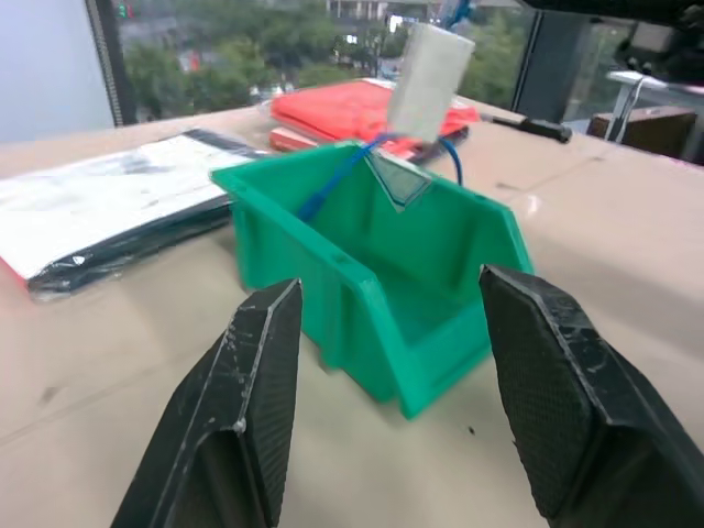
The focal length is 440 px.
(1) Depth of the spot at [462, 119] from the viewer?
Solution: Relative to the camera, the spot at [462, 119] sits at a depth of 58.4 centimeters.
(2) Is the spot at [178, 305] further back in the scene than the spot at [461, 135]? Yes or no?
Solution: no
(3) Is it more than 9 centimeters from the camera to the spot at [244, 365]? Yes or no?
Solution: no
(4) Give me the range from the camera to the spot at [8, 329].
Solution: The spot at [8, 329] sits 25.7 centimeters from the camera.
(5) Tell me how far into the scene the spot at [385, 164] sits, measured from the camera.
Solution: The scene depth at the spot at [385, 164] is 30.3 centimeters.
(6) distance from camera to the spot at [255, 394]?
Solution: The spot at [255, 394] is at a depth of 6.4 centimeters.
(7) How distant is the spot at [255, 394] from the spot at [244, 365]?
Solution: A straight line from the spot at [244, 365] to the spot at [255, 394] would be 0.5 centimeters long.
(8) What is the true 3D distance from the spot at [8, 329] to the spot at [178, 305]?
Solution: Taking depth into account, the spot at [8, 329] and the spot at [178, 305] are 9.7 centimeters apart.
